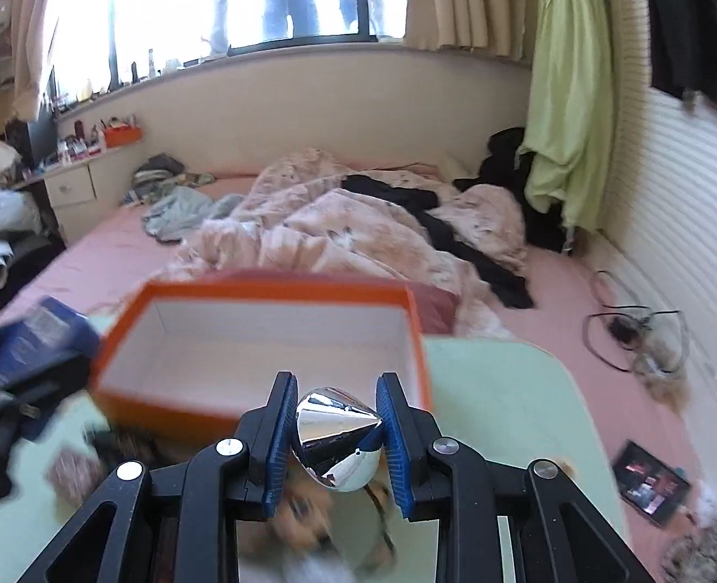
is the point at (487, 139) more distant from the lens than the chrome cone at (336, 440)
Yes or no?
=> yes
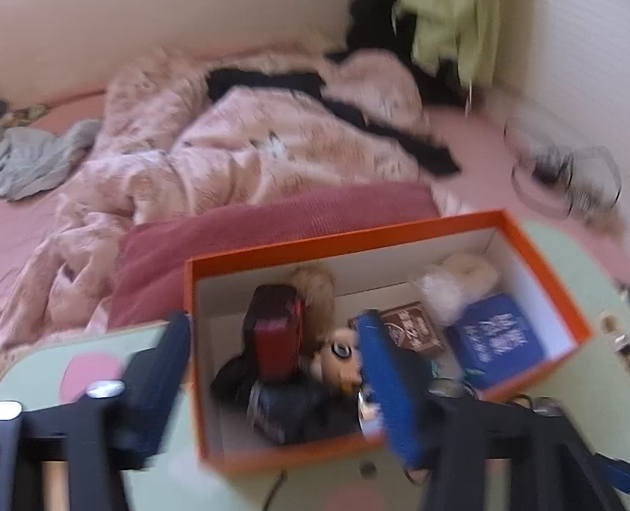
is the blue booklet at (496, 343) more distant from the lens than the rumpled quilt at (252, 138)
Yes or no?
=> no
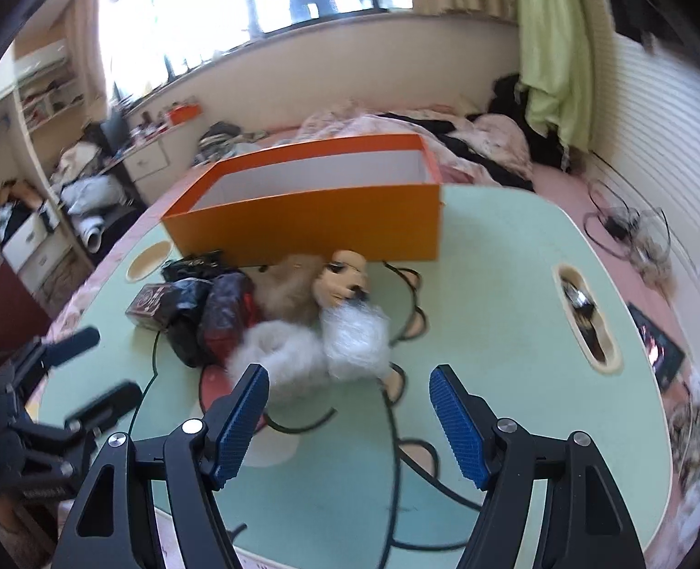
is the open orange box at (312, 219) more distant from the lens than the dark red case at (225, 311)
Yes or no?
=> yes
